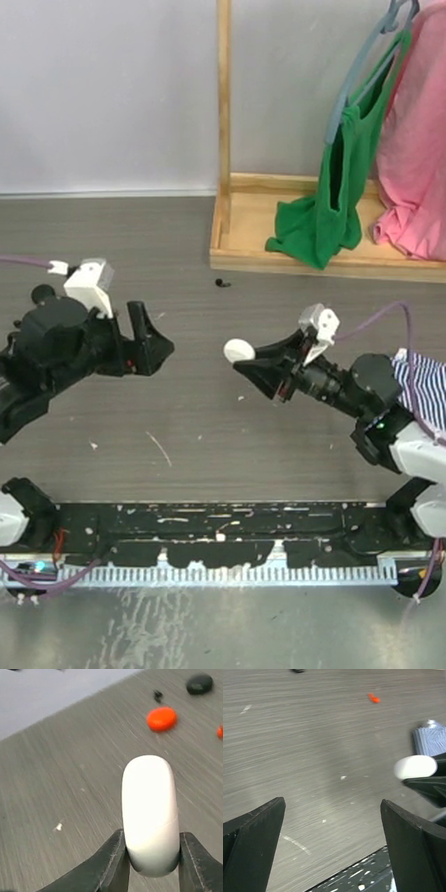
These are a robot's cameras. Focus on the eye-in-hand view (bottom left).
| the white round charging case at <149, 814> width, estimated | 20 mm |
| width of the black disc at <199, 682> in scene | 48 mm |
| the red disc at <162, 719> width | 51 mm |
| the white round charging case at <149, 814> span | 47 mm |
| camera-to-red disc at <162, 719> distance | 524 mm |
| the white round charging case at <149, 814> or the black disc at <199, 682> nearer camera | the white round charging case |
